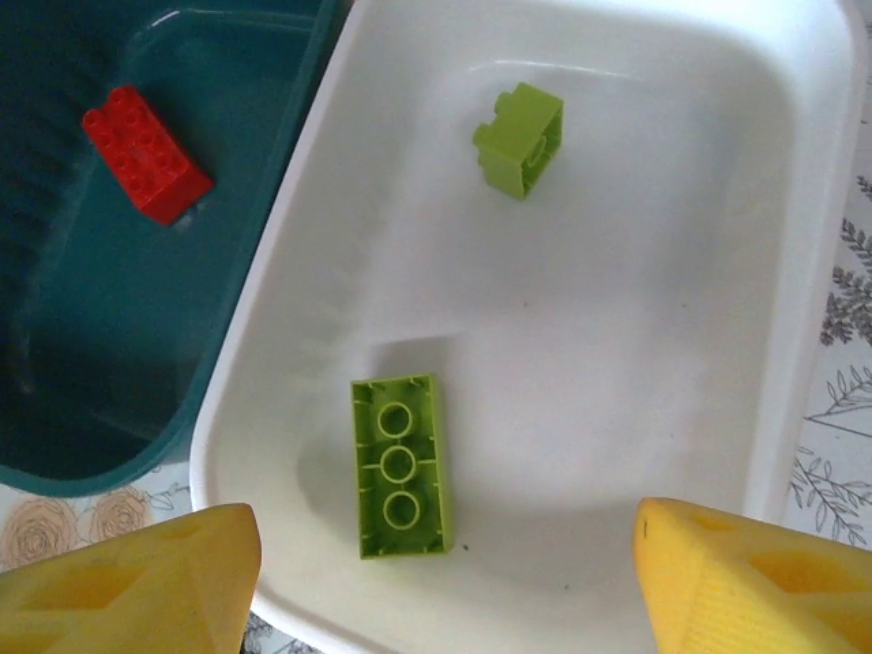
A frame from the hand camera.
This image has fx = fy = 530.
lateral offset of the white tub @ (616, 323) from the gripper fingers, in cm?
Around 6.9 centimeters right.
Next target the lime-green brick @ (519, 143): what gripper-frame move gets the fingertips there, in cm?
You'd move 3.0 centimeters right, 5.0 centimeters up and 14.0 centimeters forward.
would 5 centimeters of forward travel leave the gripper short of the white tub @ (616, 323)
Yes
